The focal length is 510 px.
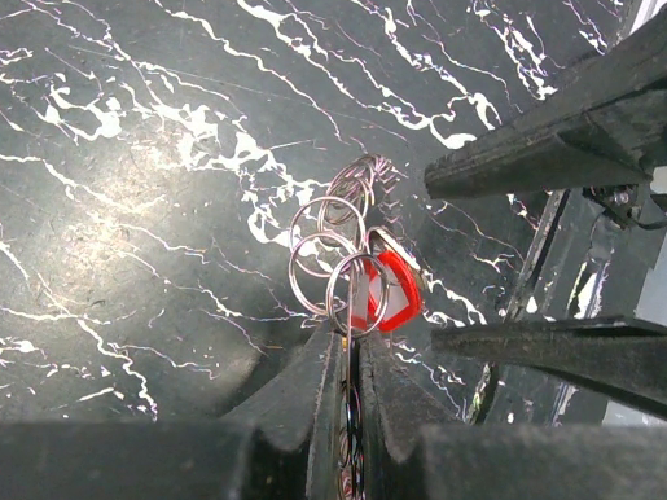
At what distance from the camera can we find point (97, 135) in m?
0.306

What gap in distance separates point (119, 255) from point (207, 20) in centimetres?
16.7

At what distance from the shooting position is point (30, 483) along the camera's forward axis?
0.031 m

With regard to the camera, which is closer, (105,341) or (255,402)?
(255,402)

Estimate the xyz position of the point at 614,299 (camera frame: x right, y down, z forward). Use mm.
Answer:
(262, 46, 458)

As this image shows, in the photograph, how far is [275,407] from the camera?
8.4 centimetres

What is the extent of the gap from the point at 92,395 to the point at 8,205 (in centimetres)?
11.4

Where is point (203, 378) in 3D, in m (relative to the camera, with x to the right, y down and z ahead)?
(-0.078, 0.078, 0.307)

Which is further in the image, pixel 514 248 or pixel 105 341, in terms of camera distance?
pixel 514 248

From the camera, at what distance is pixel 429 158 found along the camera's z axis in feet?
1.308

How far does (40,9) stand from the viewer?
0.305 m

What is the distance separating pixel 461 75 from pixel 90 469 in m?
0.442

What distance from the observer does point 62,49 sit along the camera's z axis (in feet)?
1.005

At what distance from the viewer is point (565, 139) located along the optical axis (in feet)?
0.430

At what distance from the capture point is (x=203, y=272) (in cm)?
31.8

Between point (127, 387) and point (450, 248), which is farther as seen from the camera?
point (450, 248)

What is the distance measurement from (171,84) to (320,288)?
161mm

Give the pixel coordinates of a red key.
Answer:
(396, 297)
